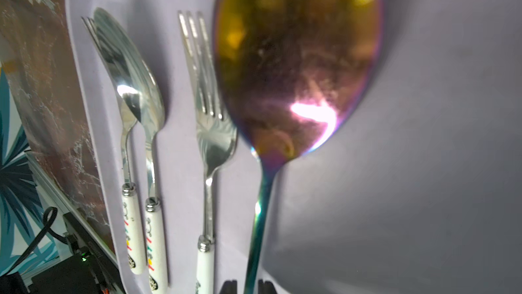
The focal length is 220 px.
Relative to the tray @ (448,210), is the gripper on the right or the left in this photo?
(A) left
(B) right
A
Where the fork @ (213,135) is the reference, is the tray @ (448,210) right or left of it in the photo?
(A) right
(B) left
A
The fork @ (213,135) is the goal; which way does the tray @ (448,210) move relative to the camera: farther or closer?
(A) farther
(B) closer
A
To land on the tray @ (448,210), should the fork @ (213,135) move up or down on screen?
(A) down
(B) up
A
